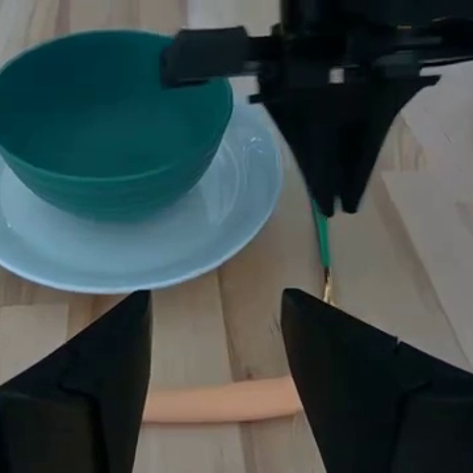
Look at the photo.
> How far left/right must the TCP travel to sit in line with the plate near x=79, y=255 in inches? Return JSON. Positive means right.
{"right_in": -3.0}
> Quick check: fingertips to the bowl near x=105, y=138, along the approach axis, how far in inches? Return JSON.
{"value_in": 9.2}
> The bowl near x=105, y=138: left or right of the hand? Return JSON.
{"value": "left"}
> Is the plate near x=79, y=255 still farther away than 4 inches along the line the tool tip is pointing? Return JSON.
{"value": true}
